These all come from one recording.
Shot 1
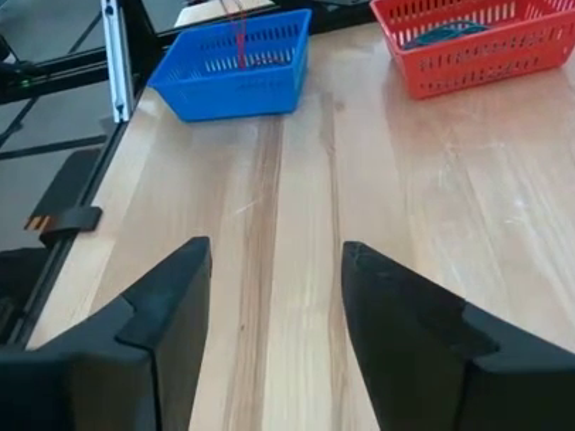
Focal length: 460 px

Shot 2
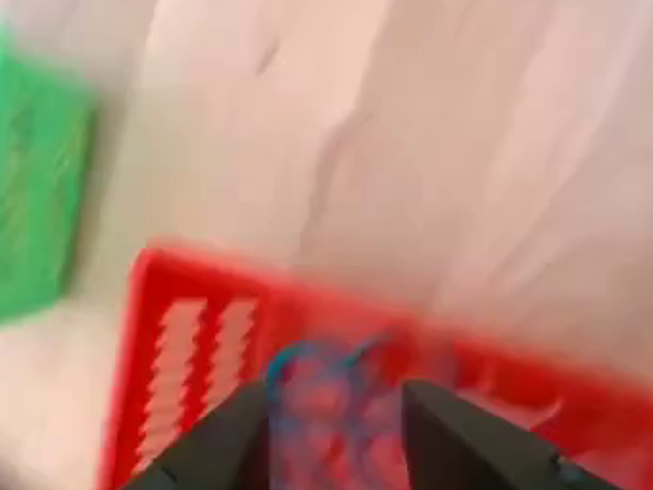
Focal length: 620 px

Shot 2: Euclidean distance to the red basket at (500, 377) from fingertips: 0.044 m
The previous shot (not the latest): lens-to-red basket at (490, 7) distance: 0.441 m
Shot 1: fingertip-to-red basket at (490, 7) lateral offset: right: 0.235 m
